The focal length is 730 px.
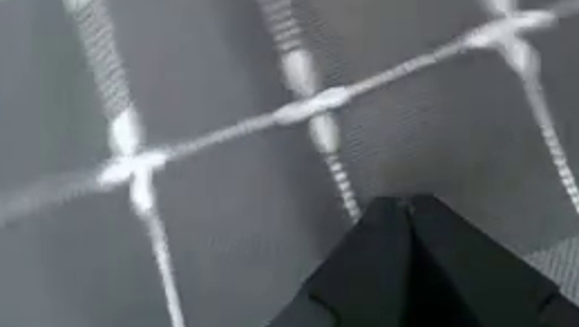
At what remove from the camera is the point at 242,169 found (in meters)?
0.11

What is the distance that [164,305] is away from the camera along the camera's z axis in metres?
0.11

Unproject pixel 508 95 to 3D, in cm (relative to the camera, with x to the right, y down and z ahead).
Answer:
(3.3, -1.0, 10.7)

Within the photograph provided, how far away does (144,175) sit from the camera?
0.11 meters

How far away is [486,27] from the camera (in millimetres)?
107

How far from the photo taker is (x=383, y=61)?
11.0cm

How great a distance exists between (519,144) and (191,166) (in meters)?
0.05

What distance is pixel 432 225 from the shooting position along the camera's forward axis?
3.63 inches

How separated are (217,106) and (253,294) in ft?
0.10

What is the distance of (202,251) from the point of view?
112mm

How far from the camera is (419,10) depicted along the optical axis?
10.8 centimetres

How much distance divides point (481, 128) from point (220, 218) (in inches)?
1.65

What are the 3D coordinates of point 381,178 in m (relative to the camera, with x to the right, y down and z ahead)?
(0.014, 0.002, 0.110)

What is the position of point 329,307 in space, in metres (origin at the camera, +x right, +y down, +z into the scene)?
(0.004, 0.014, 0.071)

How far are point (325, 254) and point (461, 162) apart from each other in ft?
0.08

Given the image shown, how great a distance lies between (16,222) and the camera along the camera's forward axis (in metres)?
0.12

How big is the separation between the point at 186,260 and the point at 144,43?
0.114 ft
